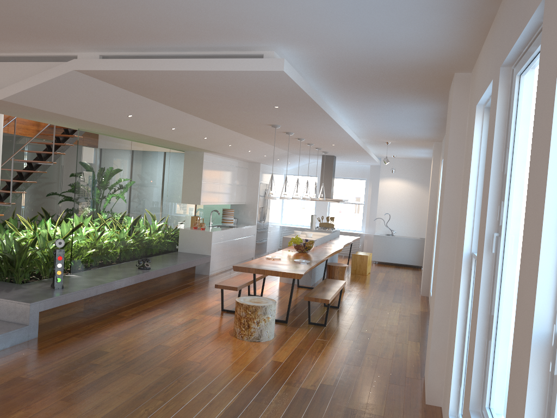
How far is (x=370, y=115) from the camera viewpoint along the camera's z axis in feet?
20.3

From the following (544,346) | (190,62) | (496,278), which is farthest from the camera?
(190,62)

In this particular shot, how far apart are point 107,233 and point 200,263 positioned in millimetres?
1982

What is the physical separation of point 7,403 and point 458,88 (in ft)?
13.6

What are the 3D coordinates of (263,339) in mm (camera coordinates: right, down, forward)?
(-164, 1425, 5277)

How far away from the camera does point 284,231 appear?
13.7 m

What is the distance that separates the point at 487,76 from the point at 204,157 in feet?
21.9

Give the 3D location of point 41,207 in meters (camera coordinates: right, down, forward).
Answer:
(-4.13, -0.03, 8.41)

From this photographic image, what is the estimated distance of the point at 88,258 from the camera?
6627 mm

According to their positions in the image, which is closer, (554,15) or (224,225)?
(554,15)

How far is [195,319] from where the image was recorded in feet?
19.6

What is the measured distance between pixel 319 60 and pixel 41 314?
13.3 feet

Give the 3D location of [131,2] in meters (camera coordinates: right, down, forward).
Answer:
(-0.87, -1.22, 2.86)

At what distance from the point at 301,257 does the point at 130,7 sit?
15.7 ft

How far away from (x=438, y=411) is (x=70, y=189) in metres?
7.41

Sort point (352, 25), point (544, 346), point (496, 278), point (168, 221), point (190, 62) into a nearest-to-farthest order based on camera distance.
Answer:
point (544, 346) < point (496, 278) < point (352, 25) < point (190, 62) < point (168, 221)

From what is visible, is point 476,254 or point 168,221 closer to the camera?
point 476,254

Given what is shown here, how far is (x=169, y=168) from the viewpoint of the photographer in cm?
857

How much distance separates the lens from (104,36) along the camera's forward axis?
3.58 m

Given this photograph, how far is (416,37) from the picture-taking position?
10.1ft

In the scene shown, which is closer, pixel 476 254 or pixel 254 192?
pixel 476 254

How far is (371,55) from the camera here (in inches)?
140

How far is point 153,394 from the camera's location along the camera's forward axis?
3.77 m
